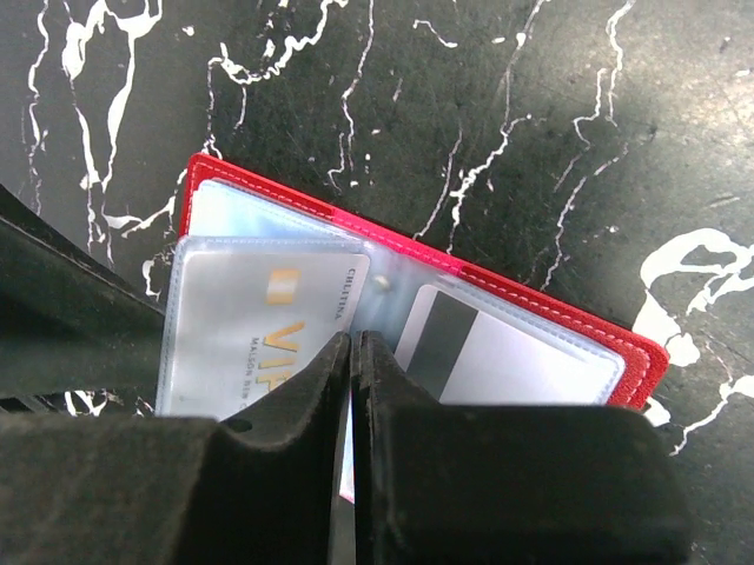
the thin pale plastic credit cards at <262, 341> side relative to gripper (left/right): left
